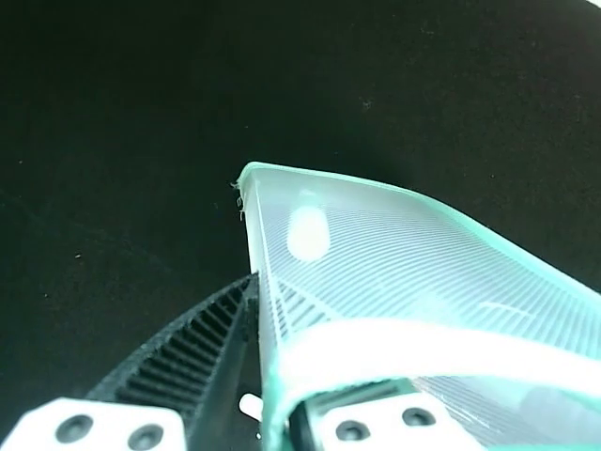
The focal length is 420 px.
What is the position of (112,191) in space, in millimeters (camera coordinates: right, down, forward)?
(-117, -19, 265)

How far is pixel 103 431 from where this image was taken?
69mm

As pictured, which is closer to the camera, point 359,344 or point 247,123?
point 359,344

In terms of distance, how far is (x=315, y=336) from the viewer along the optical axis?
9.7 cm

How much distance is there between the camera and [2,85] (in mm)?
259

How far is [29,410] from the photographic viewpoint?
0.247m

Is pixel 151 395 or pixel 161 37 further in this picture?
pixel 161 37

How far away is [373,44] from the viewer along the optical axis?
0.960 feet

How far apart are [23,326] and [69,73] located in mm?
156

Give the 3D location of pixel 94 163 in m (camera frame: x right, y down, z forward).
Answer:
(-0.128, -0.036, 0.264)

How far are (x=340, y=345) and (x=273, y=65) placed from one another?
0.235 metres

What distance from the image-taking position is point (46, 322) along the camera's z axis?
25.3 centimetres

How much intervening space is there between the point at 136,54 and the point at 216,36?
53mm

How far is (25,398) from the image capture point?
0.248 m

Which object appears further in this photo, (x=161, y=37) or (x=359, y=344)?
(x=161, y=37)

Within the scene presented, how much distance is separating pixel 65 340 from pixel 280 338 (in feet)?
0.693

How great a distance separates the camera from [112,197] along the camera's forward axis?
264mm

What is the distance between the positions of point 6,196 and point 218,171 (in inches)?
4.96

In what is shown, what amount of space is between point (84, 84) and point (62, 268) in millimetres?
115

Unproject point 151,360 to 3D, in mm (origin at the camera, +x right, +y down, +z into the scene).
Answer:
(-32, 30, 92)

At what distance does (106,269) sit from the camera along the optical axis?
0.854ft
